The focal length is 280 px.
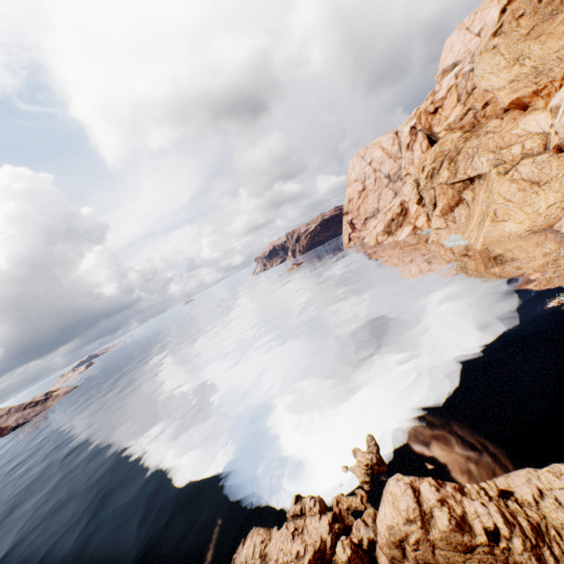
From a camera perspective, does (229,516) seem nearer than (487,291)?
Yes

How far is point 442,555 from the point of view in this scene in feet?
31.0

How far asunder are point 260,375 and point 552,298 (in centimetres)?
2803

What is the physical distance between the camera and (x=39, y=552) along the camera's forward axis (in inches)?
927

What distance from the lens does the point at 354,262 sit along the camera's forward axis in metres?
68.5

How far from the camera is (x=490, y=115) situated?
46.7 meters

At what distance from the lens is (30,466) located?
47.2 metres

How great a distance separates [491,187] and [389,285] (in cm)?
1869

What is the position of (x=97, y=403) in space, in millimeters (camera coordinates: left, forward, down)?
(44150, 67438, 28977)

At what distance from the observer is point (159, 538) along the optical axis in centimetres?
1831

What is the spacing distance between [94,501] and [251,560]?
72.2 feet

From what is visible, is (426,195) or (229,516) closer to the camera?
(229,516)

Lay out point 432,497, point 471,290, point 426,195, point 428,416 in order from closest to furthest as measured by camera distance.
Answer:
point 432,497, point 428,416, point 471,290, point 426,195

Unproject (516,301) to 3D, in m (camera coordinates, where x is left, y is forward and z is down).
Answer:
(-18.60, 22.33, 1.57)

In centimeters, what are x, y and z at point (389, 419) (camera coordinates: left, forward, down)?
(-681, 1780, 865)

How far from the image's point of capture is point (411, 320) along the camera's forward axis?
2800 cm

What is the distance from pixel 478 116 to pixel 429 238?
869 inches

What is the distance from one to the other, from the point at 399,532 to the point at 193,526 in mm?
13890

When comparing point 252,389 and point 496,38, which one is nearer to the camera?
point 252,389

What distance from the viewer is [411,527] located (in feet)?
32.8

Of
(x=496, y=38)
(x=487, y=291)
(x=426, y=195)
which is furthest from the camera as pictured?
(x=426, y=195)

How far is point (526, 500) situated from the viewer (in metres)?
9.63

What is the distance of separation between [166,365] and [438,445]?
213 feet
